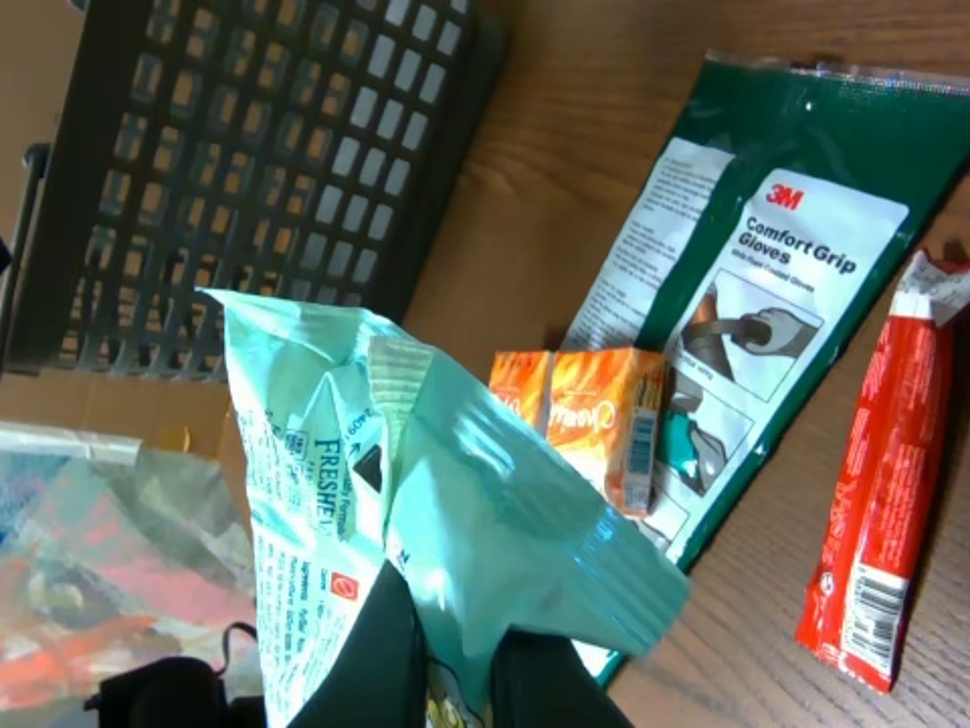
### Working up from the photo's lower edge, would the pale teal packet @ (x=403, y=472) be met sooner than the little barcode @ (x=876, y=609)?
no

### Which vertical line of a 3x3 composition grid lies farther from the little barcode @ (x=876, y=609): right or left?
left

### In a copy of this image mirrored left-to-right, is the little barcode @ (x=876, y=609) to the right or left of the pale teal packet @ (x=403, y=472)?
left

